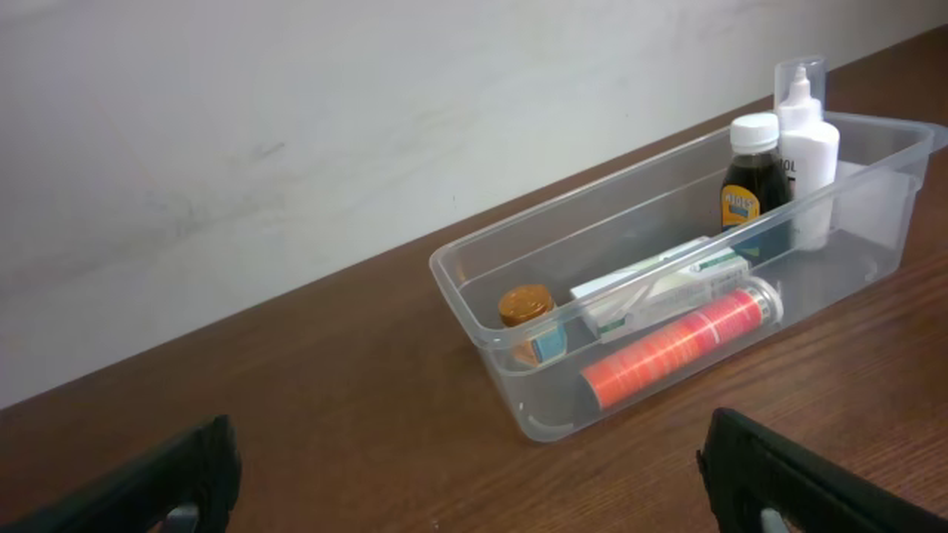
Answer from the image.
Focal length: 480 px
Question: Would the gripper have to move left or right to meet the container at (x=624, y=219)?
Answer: The container at (x=624, y=219)? right.

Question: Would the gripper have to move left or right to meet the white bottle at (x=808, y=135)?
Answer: The white bottle at (x=808, y=135)? right.

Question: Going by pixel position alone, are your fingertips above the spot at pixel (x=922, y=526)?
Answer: Yes.

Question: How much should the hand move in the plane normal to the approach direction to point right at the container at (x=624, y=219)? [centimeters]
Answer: The gripper should go 12.3 cm to the right and 6.4 cm down.

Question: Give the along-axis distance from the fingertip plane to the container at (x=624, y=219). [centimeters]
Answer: About 29.8 cm along the axis.

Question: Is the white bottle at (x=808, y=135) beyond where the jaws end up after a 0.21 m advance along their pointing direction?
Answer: Yes

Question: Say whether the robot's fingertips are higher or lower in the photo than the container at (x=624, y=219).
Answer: In the photo, the robot's fingertips appear lower than the container at (x=624, y=219).

